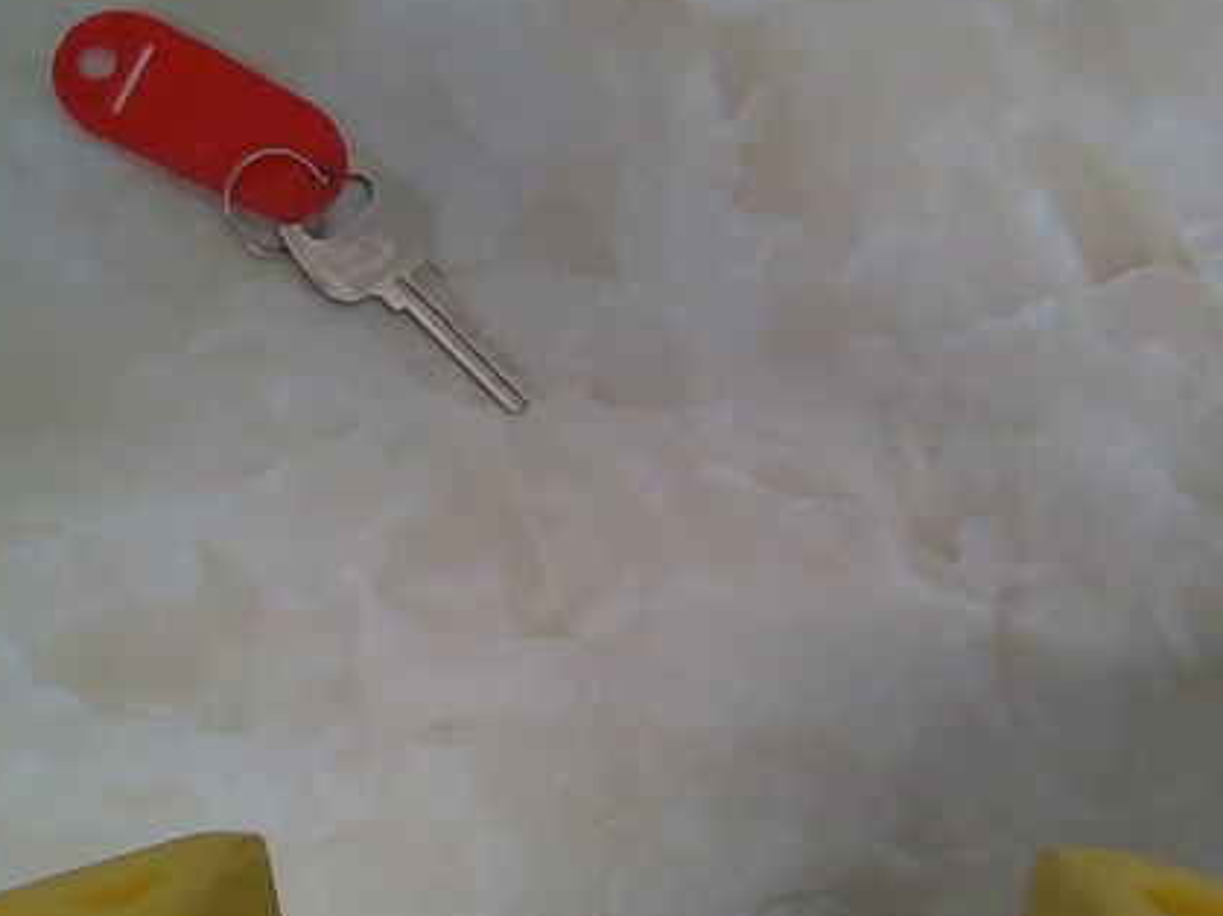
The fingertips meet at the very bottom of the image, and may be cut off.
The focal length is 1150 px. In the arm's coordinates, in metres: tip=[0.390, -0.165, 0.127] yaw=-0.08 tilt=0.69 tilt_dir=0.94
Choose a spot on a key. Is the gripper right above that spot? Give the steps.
Key: at (360, 258)
Spot straight below the gripper: (388, 748)
Offset right in the picture: about -0.009 m
Offset up in the picture: about 0.085 m
Picture right, in the arm's axes = (cos(yaw), sin(yaw)) = (cos(-0.08), sin(-0.08)) = (0.997, -0.080)
Picture up, in the arm's axes = (-sin(yaw), cos(yaw)) = (0.080, 0.997)
Move = offset right * picture right + offset up * picture up = -0.009 * (0.997, -0.080) + 0.085 * (0.080, 0.997) = (-0.002, 0.085) m
New position = tip + move = (0.390, -0.165) + (-0.002, 0.085) = (0.388, -0.080) m
Length of the move = sqrt((-0.002)^2 + 0.085^2) = 0.085 m
Lined up (within 0.02 m)? 0.085 >= 0.02, so no
